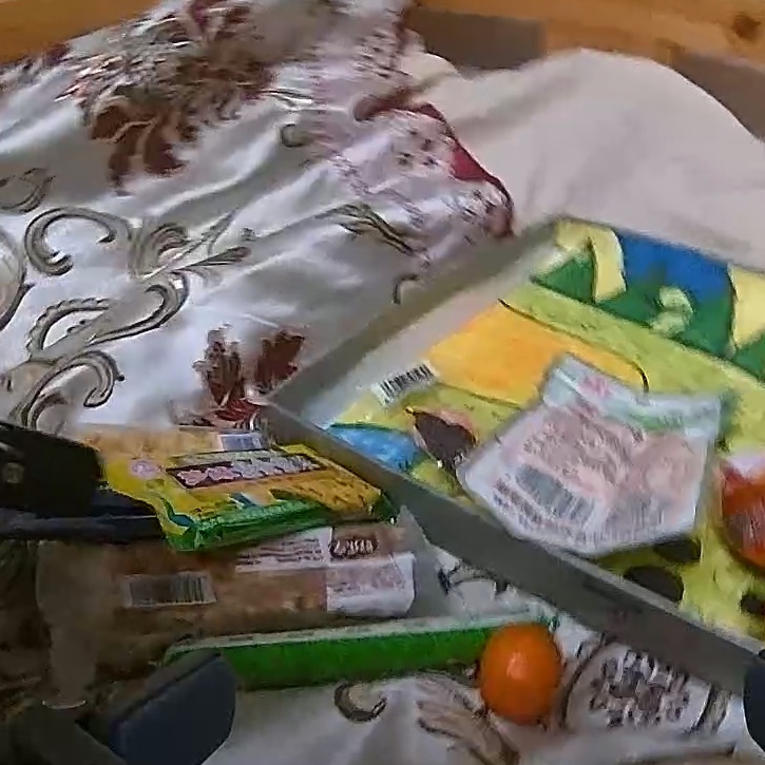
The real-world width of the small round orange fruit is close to 2.9 cm.
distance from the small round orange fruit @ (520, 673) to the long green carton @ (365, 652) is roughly 5.3 cm
